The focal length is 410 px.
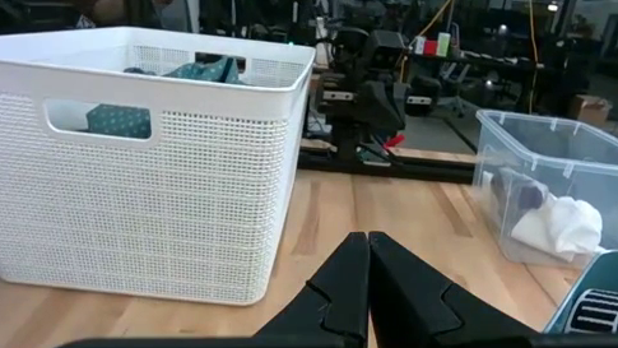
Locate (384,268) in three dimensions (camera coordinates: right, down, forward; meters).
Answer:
(0.016, 0.020, 0.085)

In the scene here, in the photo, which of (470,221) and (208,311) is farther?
(470,221)

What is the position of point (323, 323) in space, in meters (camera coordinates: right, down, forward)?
(0.002, 0.022, 0.061)

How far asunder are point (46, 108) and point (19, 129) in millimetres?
29

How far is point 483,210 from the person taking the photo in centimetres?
64.5

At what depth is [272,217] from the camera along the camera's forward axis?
369 millimetres

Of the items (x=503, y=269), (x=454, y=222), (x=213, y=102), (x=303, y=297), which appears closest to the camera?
(x=303, y=297)

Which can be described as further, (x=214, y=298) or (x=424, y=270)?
(x=214, y=298)

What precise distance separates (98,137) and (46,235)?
0.118 meters

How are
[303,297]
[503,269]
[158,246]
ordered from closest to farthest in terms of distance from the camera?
1. [303,297]
2. [158,246]
3. [503,269]

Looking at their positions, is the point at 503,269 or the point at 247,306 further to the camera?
the point at 503,269

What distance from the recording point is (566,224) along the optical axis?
0.457 meters

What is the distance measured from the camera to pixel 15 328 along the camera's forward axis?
359 millimetres

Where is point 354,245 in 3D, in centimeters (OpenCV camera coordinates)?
(1.1, 1.7, 9.6)

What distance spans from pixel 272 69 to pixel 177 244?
0.358 metres

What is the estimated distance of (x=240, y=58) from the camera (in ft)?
2.131

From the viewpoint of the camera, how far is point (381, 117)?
22.73 inches

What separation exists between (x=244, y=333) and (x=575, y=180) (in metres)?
0.373

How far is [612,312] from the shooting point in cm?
24.4

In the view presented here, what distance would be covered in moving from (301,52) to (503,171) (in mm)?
341

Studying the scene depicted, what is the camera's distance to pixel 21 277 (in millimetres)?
403

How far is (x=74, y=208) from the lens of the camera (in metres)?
0.363

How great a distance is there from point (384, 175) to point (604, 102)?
510.2cm
